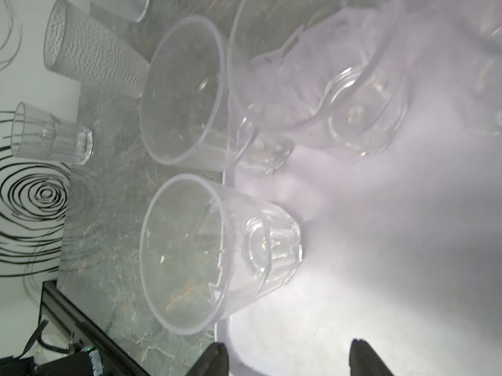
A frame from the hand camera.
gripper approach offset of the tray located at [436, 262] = 5.6 centimetres
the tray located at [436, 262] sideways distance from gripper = right by 9.1 centimetres
